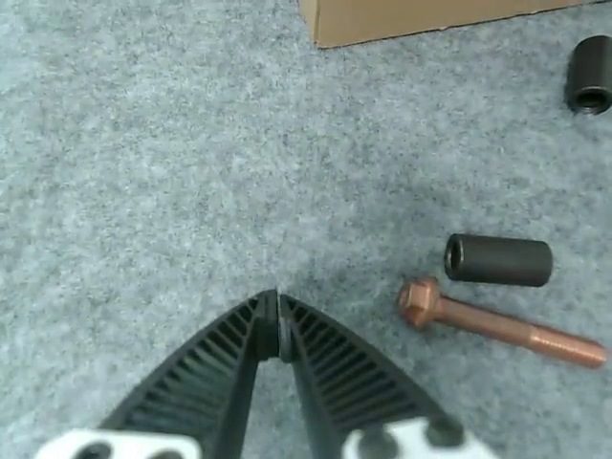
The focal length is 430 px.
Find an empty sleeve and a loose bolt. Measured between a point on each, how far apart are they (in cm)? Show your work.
Empty sleeve: pixel (497, 260), depth ≈ 15.8 cm
Loose bolt: pixel (497, 330), depth ≈ 15.5 cm
Offset in the image plane ≈ 2.5 cm
Depth offset = 15.8 − 15.5 = 0.3 cm
Total distance = √(offset in the image plane² + depth offset²) = √(2.5² + 0.3²) = 2.5 cm
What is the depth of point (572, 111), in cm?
20.4
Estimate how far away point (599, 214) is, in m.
0.184
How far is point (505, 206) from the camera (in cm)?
18.3
